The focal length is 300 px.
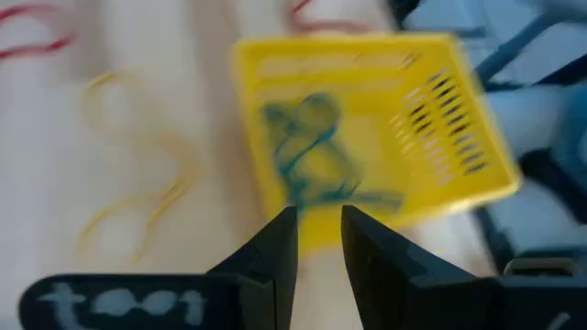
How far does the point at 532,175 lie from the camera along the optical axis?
556 mm

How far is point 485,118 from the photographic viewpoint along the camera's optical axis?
7.51 inches

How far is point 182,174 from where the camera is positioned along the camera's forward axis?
0.183 metres

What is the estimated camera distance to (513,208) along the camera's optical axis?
0.530 meters

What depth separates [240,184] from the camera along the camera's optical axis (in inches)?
7.51

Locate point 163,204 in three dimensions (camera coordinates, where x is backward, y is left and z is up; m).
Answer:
(-0.174, 0.078, -0.022)

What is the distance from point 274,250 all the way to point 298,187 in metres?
0.128

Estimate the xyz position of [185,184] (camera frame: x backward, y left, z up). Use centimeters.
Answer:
(-18.1, 6.7, -1.0)

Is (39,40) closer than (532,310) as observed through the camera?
No

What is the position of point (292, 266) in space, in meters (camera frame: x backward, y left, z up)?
(-0.082, 0.001, -0.027)

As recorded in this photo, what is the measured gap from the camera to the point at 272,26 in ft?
0.779

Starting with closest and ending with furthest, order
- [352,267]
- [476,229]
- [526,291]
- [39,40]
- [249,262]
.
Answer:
[526,291]
[249,262]
[352,267]
[39,40]
[476,229]

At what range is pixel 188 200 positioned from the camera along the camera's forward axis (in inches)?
7.05

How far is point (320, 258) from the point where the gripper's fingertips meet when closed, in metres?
0.089

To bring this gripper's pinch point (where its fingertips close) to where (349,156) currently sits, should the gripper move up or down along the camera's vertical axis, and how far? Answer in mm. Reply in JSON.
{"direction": "up", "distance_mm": 28}

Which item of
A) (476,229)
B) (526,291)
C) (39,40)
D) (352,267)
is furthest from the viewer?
(476,229)

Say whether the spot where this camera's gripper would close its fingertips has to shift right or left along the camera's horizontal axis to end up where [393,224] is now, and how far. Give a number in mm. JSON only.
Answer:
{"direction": "right", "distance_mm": 39}

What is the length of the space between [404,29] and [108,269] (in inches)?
11.79

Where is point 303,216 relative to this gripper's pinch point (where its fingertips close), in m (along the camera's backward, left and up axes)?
(-0.083, 0.005, -0.012)

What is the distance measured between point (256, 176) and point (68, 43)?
148mm

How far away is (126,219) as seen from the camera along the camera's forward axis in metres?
0.167

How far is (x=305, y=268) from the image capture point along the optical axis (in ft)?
0.607

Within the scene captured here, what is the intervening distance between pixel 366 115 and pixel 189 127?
132 millimetres

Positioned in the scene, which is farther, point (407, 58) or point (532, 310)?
point (407, 58)

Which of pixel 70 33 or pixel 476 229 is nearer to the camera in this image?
pixel 70 33

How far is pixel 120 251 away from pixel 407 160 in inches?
7.94

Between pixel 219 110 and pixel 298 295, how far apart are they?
13.0 cm
